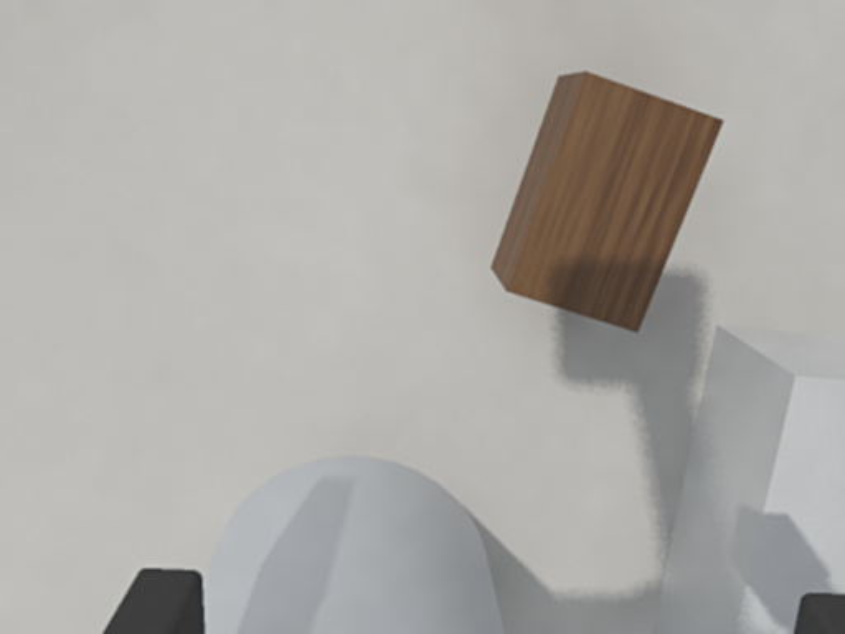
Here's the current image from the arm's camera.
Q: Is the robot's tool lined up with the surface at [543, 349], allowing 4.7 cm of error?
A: yes
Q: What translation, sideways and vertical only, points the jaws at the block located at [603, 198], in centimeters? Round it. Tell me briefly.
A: 3 cm right and 5 cm up, then it's aligned.
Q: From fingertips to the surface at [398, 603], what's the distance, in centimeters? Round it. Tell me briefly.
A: I'd put it at 3 cm.
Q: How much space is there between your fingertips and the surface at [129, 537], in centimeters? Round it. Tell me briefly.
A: 13 cm from the fingertips.
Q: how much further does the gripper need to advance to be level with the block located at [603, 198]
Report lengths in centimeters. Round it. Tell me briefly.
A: Roughly 7 cm.
